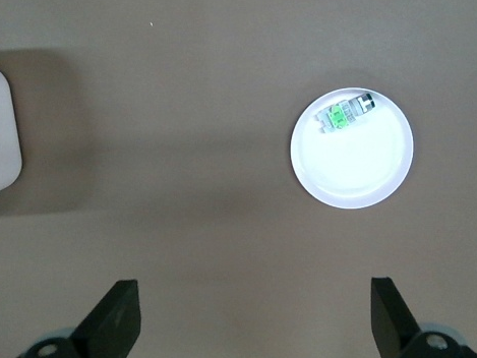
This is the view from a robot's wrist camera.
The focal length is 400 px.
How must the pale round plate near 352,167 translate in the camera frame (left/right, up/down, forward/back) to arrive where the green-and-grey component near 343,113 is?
left by 2.1 cm, then up by 8.0 cm, then back by 4.0 cm

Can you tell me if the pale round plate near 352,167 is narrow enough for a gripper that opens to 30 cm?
yes

